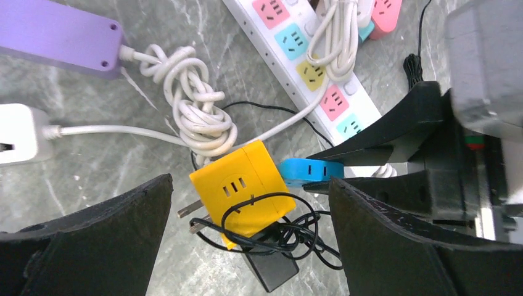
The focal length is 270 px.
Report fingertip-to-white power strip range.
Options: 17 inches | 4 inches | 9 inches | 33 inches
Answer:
9 inches
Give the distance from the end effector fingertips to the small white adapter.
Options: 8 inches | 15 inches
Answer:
8 inches
